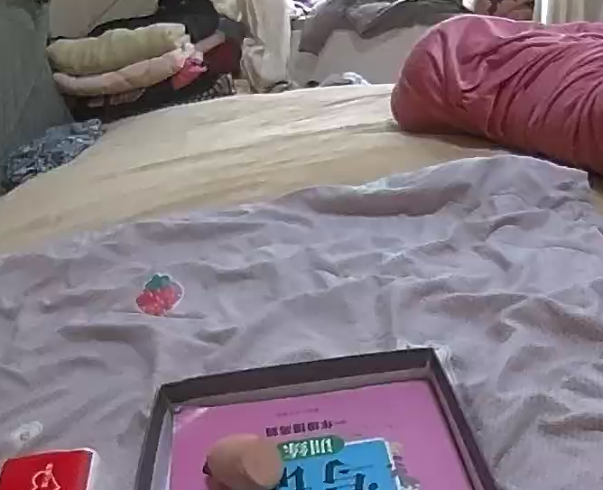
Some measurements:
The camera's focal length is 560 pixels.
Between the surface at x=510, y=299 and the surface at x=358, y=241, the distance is 22.9 cm.
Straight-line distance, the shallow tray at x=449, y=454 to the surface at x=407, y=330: 15.5 cm.
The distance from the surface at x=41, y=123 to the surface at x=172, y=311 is 144.0 cm.
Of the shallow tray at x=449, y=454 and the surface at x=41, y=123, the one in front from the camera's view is the shallow tray at x=449, y=454.
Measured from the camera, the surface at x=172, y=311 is 60.4 cm away.
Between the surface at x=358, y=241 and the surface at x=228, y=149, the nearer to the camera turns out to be the surface at x=358, y=241.
